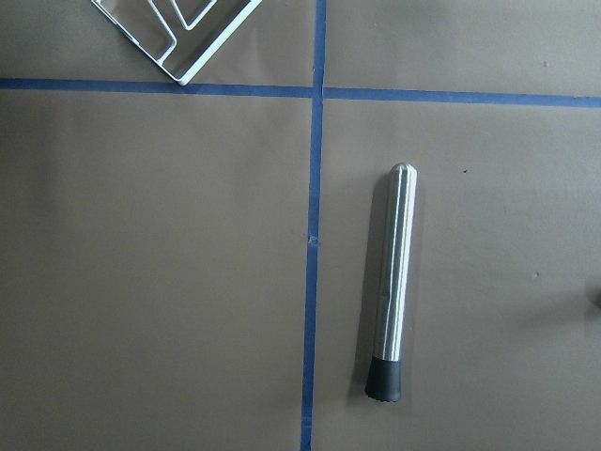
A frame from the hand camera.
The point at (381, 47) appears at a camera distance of 39 cm.
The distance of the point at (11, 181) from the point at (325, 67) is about 30 cm.
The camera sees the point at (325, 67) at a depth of 39 cm.
